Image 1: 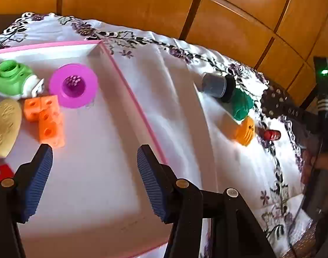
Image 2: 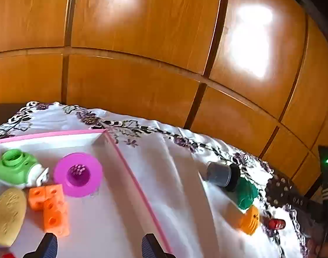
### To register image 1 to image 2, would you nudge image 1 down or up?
down

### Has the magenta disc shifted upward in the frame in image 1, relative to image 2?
yes

